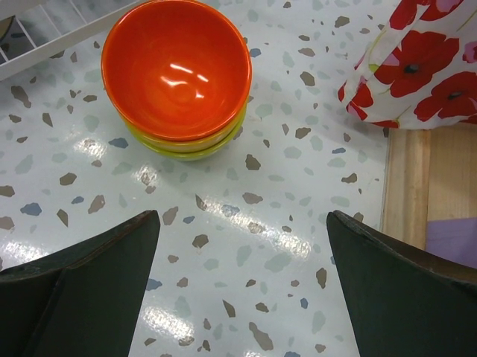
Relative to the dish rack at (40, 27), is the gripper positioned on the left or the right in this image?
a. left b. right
b
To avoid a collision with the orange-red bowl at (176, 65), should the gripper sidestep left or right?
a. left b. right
b
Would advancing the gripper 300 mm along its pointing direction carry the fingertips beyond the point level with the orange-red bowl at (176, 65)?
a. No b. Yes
b
